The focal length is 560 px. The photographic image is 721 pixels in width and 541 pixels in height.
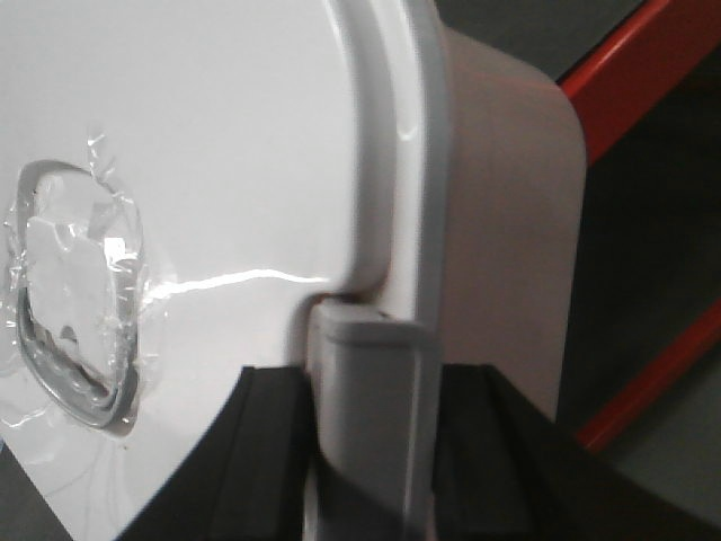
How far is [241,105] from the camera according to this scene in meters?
0.113

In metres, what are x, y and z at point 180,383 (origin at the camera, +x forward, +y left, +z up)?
(0.142, 0.046, -0.033)

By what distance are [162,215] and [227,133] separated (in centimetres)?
3.3

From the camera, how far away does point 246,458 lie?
0.075 metres

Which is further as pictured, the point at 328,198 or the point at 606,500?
the point at 328,198

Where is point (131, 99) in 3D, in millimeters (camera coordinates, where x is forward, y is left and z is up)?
(140, 58, 38)

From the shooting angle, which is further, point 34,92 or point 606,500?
point 34,92

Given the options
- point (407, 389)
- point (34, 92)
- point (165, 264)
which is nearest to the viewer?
point (407, 389)

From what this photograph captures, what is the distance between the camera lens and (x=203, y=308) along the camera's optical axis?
0.426 feet

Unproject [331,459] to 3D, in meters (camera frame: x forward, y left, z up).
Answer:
(0.087, 0.005, -0.032)

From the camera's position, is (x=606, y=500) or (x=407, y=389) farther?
(x=407, y=389)

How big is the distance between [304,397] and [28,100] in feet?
0.493

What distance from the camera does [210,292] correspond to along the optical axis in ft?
0.418

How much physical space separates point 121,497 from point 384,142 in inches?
6.11

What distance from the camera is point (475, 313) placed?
11.2 cm

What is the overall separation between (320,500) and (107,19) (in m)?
0.123

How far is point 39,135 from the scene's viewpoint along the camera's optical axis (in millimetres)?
180

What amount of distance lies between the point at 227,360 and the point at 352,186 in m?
0.054

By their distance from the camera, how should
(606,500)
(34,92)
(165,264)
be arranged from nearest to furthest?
(606,500) < (165,264) < (34,92)

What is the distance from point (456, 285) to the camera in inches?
4.04

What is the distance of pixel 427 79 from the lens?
9.2 cm

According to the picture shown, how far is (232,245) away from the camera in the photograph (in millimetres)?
119

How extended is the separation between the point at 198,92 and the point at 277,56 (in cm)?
2.5
